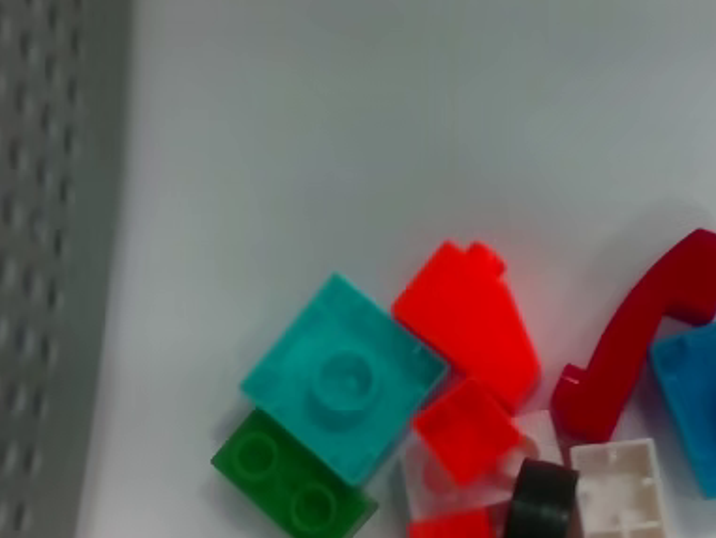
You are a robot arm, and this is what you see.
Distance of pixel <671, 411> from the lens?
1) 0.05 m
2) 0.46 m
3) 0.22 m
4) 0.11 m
3) 0.22 m
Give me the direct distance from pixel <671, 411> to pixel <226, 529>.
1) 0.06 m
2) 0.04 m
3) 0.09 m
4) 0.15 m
3) 0.09 m
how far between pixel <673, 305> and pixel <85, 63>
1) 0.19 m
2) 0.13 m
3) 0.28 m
2) 0.13 m
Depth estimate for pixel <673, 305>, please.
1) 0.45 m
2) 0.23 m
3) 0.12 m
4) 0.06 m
2) 0.23 m
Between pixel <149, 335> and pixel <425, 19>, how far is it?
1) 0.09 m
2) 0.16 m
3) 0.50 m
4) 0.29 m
1) 0.09 m
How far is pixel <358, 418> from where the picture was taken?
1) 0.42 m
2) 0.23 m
2) 0.23 m
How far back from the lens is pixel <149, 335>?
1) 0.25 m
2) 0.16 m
1) 0.25 m
